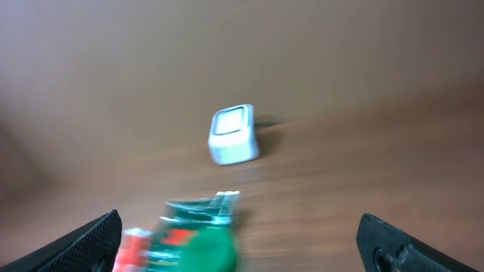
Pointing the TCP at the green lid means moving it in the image down.
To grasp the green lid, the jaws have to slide left.
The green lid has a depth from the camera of 23 cm.
